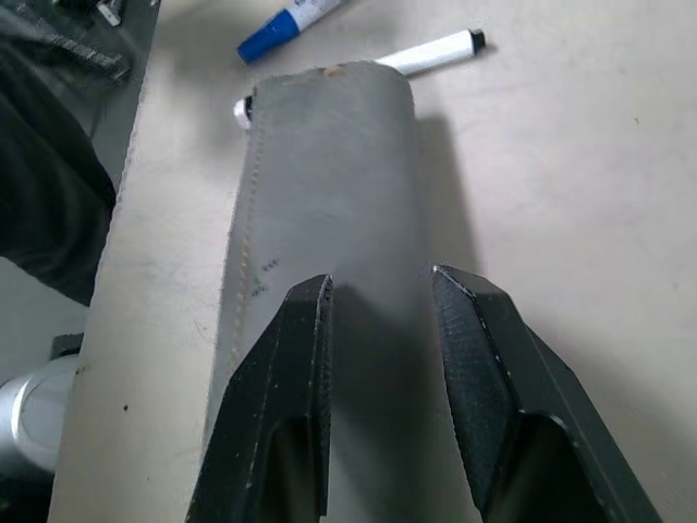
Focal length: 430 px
less depth (the spot at (169, 294) vs the spot at (642, 109)) ... spot at (642, 109)
more distant of the spot at (586, 298) / the spot at (227, 23) ... spot at (227, 23)
the spot at (312, 287) camera range (millimetres) ... 89
